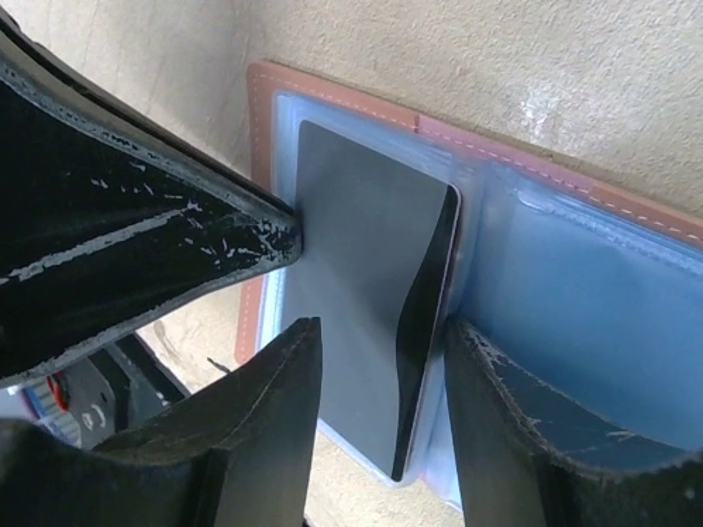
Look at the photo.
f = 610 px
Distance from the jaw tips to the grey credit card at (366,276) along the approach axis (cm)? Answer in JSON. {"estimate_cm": 1.9}
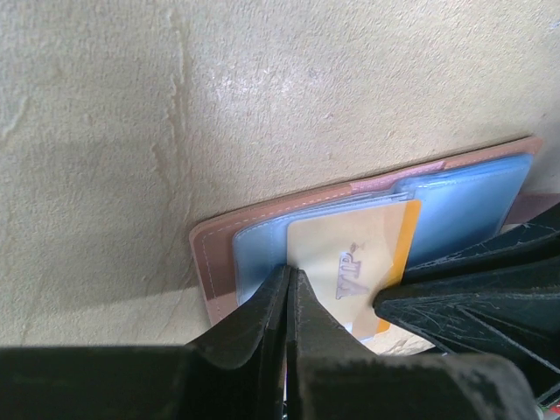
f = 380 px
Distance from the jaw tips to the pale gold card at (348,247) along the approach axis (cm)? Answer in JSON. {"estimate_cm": 0.9}
